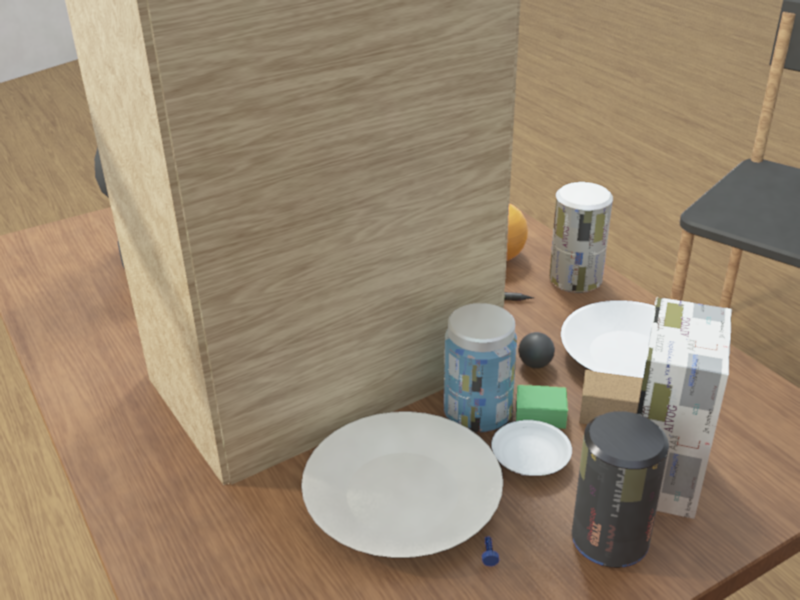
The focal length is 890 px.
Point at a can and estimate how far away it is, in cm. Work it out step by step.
Location: (618, 488)
Edges: (601, 564), (631, 413)
Size in the image = √((631 − 601)² + (564 − 413)²) = 154 px
Physical size ≈ 13.1 cm
Depth = focal length × physical size / size in the image = 890 × 13.1 / 154 = 75.7 cm
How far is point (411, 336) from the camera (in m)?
0.88
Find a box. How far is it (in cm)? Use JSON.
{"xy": [685, 393], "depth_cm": 72.3}
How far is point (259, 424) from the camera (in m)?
0.82
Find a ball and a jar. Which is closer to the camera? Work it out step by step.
Ball: pixel (536, 350), depth ≈ 95.1 cm
Jar: pixel (480, 367), depth ≈ 84.0 cm
Comparison: 84.0 < 95.1
Answer: jar
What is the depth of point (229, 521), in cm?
80.0
